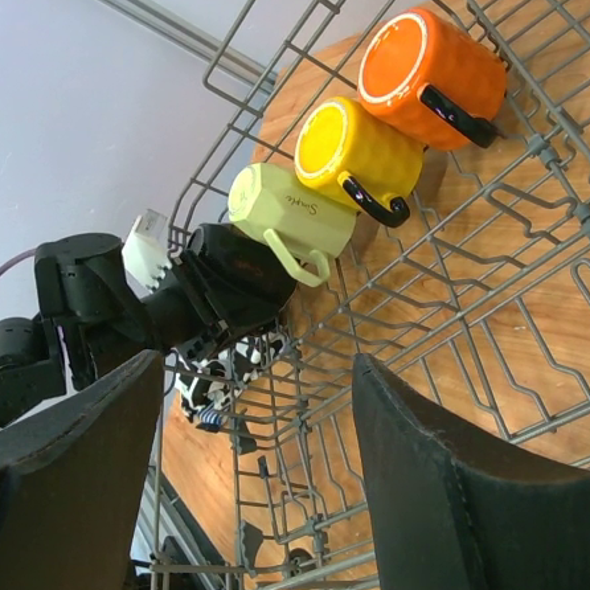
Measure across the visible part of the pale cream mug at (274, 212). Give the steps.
Actual size ≈ 12.7 cm
Opposite edges: (232, 185), (339, 254)
Apparent size = √((339 - 232)² + (254 - 185)²) = 127 px
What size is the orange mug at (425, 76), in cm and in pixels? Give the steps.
Actual size ≈ 11.7 cm
Opposite edges: (369, 44), (495, 117)
Apparent size = √((495 - 369)² + (117 - 44)²) = 146 px
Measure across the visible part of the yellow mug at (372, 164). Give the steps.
Actual size ≈ 11.4 cm
Opposite edges: (302, 129), (415, 186)
Apparent size = √((415 - 302)² + (186 - 129)²) = 127 px
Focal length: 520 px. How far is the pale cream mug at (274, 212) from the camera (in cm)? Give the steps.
Depth = focal length × actual size / apparent size = 520 × 12.7 / 127 = 52.0 cm
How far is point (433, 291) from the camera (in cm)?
44.8
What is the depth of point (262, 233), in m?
0.50
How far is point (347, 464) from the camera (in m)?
0.47
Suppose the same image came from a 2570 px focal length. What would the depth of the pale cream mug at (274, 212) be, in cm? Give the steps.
Depth = focal length × actual size / apparent size = 2570 × 12.7 / 127 = 257.0 cm
